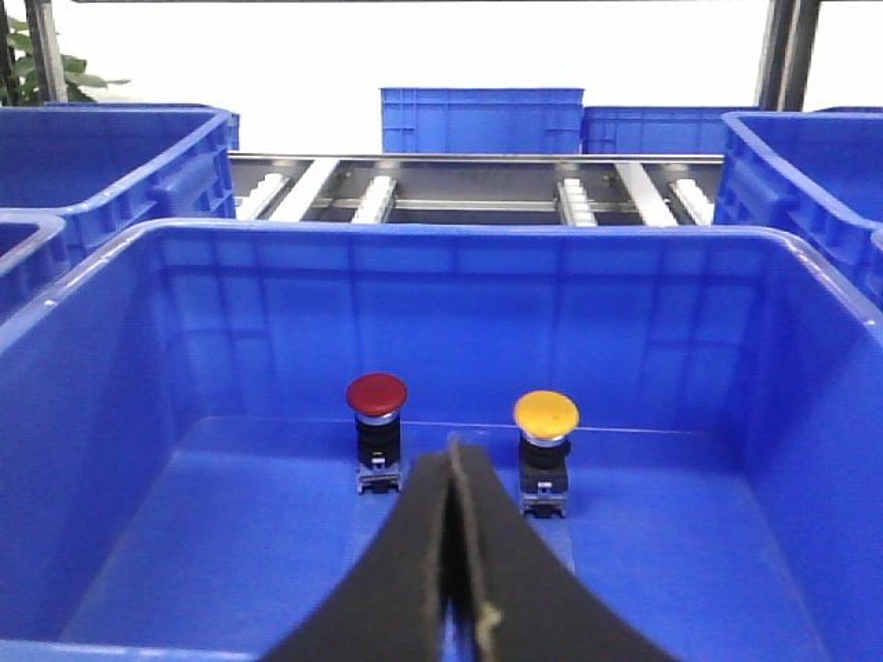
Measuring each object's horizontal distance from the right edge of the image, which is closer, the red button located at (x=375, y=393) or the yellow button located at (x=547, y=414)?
the yellow button
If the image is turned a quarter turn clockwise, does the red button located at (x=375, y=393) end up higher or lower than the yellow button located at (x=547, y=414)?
higher
